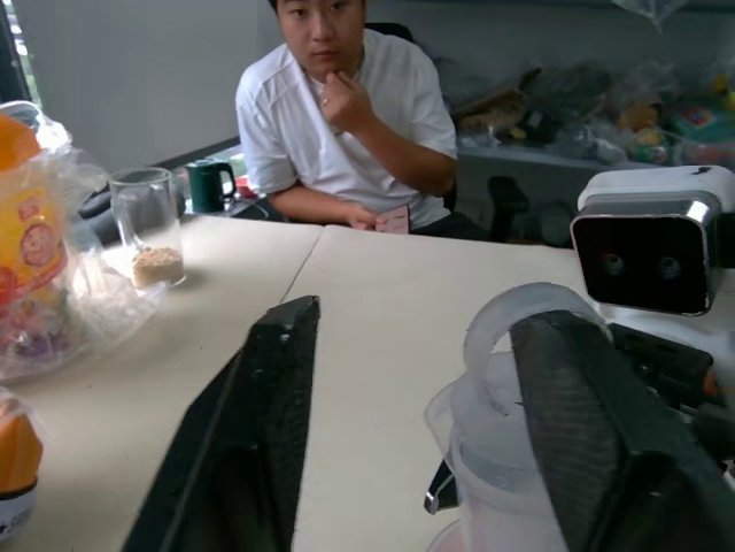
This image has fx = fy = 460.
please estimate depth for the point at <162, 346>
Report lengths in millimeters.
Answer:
approx. 425 mm
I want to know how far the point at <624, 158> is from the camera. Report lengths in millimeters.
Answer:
approx. 1342 mm
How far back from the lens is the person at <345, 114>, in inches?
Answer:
approx. 34 in
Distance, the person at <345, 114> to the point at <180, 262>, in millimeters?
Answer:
approx. 470 mm
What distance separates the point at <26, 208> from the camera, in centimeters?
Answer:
approx. 35 cm
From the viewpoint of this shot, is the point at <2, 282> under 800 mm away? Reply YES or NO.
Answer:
YES
